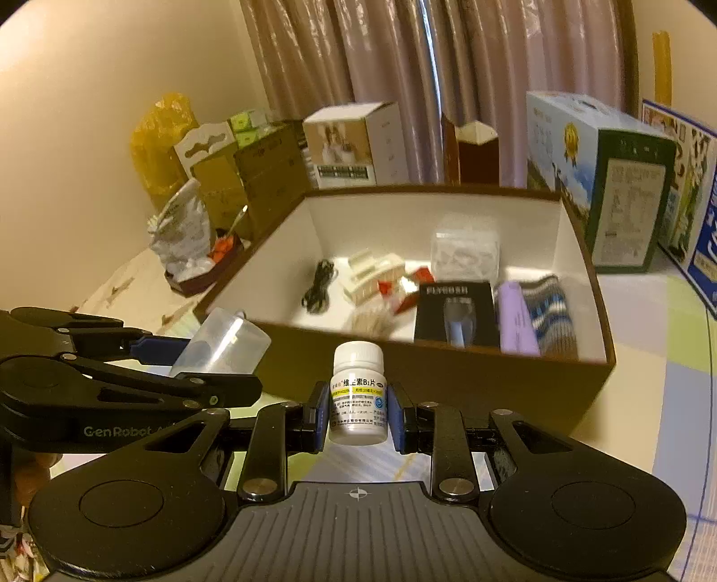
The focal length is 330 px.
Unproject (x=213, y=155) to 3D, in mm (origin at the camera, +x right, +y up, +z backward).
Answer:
(-597, 640, -1189)

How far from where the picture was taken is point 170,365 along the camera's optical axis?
7.52 inches

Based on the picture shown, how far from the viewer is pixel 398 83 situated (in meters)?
1.24

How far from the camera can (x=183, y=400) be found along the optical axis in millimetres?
116

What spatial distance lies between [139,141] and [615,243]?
1.70 meters

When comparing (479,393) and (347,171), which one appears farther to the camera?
(347,171)

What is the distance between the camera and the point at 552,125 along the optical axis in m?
0.37

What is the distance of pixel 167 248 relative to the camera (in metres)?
1.06

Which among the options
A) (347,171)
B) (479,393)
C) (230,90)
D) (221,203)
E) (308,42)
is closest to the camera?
(479,393)

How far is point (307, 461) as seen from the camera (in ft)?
0.93

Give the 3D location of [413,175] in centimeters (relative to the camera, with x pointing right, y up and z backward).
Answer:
(26.4, 63.3, -148.1)

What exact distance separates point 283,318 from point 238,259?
0.11m

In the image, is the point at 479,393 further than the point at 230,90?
No

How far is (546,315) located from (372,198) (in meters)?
0.25

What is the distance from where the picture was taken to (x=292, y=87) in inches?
61.10

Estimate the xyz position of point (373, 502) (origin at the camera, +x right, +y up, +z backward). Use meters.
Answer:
(0.003, -0.035, -0.054)

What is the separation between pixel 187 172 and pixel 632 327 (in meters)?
1.51

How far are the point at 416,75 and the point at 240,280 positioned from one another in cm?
130.3

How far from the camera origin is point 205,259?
1.08 m

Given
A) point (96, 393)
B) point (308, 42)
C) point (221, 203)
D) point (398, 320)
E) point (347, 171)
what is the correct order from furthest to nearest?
point (308, 42) > point (221, 203) > point (347, 171) > point (398, 320) > point (96, 393)

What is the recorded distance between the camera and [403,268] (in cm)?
42.7

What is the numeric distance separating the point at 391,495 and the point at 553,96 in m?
0.58

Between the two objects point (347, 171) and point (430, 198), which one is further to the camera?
point (347, 171)
